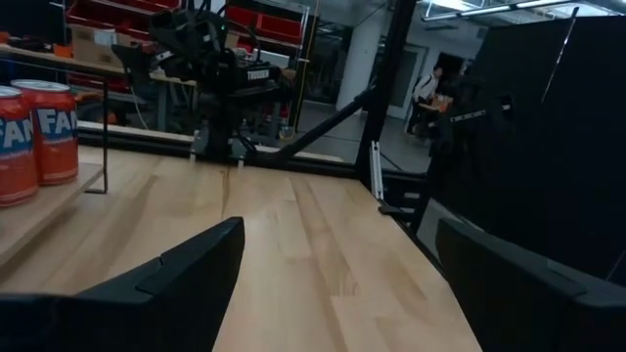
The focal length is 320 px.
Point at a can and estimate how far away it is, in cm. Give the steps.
Pixel: (49, 97)
Edges: (39, 81), (68, 181)
Span in the image = sqrt((68 - 39)^2 + (181 - 81)^2) = 104 px
Actual span: about 12.5 cm
Distance = focal length * actual span / span in the image = 320 * 12.5 / 104 = 38.5 cm
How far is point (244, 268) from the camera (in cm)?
40.6
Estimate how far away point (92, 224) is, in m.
0.422
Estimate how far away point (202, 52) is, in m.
0.521
